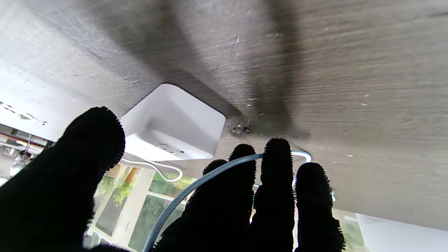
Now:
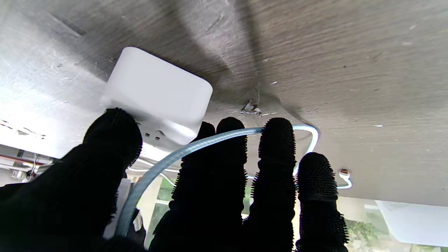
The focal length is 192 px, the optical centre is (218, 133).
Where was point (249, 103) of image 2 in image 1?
[240, 125]
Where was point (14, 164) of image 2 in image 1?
[7, 141]
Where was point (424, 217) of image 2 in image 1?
[397, 233]
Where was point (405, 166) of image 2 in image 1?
[376, 188]
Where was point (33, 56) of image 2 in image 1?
[51, 65]
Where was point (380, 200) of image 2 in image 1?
[359, 213]
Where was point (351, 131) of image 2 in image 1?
[327, 156]
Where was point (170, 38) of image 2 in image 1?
[176, 72]
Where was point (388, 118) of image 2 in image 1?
[356, 151]
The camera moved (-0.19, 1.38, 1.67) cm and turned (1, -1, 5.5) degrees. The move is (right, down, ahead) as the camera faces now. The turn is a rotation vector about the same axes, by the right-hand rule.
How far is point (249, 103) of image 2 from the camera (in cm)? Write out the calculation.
Same point in image 1: (240, 125)
Lens distortion: small
Without the rotation = (240, 125) rotated by (-1, 1, -5.5) degrees = (243, 126)
Disparity in y = 126 - 103 = 23 px
Pixels from centre = 126 - 133 = -7 px
Depth = (focal length × move down - pixels from centre × move ahead) / disparity = (192 × 1.38 - (-7) × 1.67) / 23 = (264.96 - (-11.69)) / 23 = 276.65 / 23 = 12.0 cm
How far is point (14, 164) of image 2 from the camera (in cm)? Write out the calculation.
Same point in image 1: (7, 141)
Lens distortion: too large to triangulate
Depth ≈ 145.7 cm
